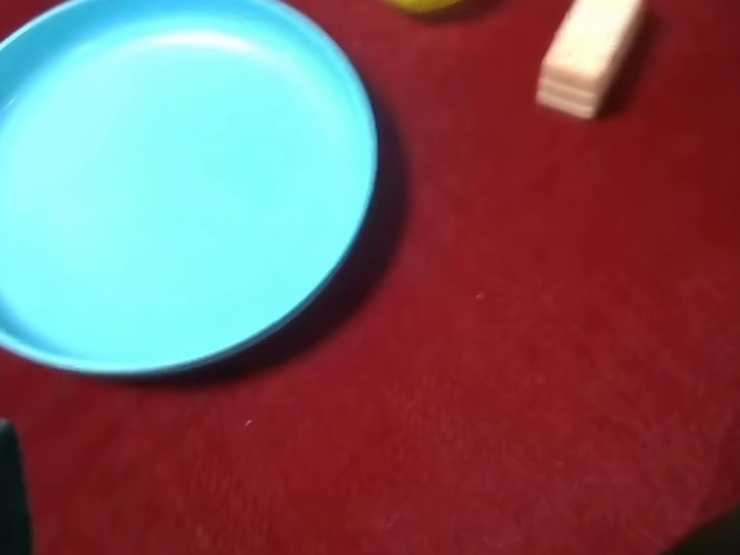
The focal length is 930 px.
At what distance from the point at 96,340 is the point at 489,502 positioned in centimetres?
18.5

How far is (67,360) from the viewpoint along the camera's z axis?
38.9 cm

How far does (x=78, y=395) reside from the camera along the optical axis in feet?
1.372

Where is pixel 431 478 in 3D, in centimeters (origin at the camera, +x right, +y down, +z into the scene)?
(2.5, 8.4, 39.2)

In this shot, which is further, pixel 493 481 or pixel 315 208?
pixel 315 208

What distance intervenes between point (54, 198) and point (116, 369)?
11.5 cm

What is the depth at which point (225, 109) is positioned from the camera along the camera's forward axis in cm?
46.9

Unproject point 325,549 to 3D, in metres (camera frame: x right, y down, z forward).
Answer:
(-0.018, 0.110, 0.384)

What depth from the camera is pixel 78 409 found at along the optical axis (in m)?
0.416

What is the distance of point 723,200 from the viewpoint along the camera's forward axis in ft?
1.414

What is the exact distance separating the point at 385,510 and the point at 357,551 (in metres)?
0.019

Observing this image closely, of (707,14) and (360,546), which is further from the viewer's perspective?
(707,14)

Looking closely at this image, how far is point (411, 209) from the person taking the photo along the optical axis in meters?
0.442

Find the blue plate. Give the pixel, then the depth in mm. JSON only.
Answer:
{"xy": [144, 170], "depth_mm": 459}

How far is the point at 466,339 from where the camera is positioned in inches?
16.31

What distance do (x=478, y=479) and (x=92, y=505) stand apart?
162 millimetres

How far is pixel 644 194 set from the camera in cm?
43.6
